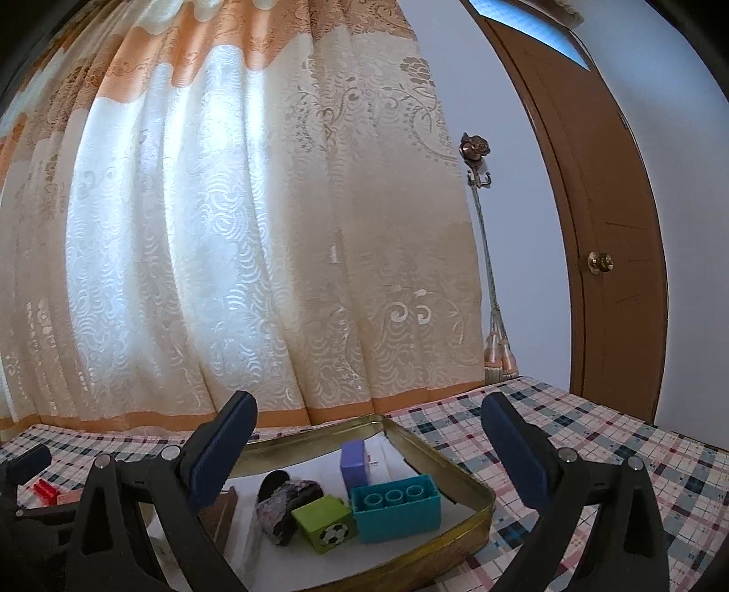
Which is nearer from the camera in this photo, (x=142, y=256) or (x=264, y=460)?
(x=264, y=460)

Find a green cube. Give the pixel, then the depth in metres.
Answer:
(326,524), 0.162 metres

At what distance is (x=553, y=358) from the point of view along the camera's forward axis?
56.5cm

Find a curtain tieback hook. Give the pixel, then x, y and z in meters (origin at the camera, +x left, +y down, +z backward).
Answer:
[476,153], at (-0.218, -0.323, -0.464)

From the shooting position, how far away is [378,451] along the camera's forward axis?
11.56 inches

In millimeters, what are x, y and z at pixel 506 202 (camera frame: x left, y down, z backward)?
(-295, -237, -511)

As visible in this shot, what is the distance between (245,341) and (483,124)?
0.660 m

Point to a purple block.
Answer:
(354,462)

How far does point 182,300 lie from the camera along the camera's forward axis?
358mm

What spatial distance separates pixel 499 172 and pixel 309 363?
1.781ft

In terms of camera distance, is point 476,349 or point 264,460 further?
point 476,349

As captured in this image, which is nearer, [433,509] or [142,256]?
[433,509]

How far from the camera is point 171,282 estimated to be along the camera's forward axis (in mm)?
343

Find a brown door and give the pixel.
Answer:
(606, 255)

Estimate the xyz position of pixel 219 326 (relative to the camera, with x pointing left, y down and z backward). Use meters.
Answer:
(0.213, 0.018, -0.365)

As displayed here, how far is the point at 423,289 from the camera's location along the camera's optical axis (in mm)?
408

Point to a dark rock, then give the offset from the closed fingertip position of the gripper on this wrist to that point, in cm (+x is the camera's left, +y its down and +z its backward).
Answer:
(292,501), offset (6.5, 12.2, -6.3)

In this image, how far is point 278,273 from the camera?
0.386 m

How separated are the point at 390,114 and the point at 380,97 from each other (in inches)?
1.44

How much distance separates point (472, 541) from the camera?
5.32 inches

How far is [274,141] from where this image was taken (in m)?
0.366

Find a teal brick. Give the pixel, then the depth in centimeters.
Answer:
[397, 506], 16.3 centimeters

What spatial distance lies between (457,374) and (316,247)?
0.303 metres
